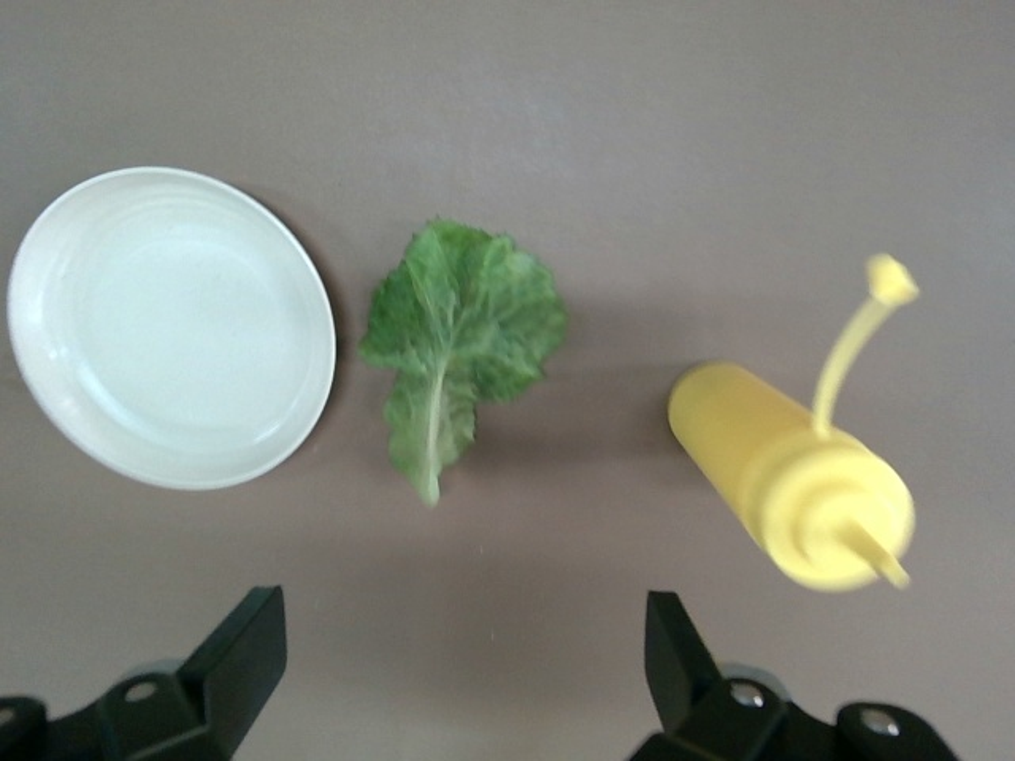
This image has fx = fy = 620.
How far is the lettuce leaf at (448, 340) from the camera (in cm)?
39.4
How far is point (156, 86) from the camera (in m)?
0.36
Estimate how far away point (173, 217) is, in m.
0.37
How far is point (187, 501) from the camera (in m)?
0.43
